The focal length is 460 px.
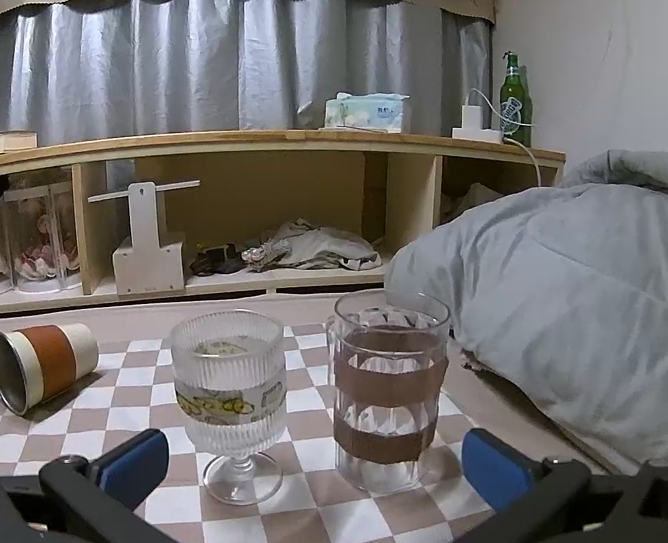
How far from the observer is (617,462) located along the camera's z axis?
1.306ft

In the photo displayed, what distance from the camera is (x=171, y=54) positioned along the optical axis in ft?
3.249

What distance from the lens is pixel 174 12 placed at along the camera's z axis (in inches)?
37.90

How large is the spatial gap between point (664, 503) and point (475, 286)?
24.77 inches

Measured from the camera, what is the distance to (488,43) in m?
1.210

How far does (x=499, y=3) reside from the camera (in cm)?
114.1

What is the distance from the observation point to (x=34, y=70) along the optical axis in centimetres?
88.2

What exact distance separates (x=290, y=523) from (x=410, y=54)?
1.178m

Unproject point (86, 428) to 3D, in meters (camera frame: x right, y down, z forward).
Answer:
(-0.223, 0.136, 0.355)

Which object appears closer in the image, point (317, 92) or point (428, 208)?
point (428, 208)

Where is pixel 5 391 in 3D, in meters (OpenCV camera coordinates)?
(-0.336, 0.114, 0.373)

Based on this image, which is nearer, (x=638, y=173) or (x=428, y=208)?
(x=638, y=173)

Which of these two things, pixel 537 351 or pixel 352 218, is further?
pixel 352 218

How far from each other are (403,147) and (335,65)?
1.307 feet

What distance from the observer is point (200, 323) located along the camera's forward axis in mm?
298

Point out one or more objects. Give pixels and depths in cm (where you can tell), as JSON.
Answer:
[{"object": "grey duvet", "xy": [618, 308], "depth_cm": 44.5}, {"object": "ribbed stemmed glass", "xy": [234, 395]}]

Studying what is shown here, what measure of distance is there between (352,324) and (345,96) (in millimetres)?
853

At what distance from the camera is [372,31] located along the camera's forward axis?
1123mm
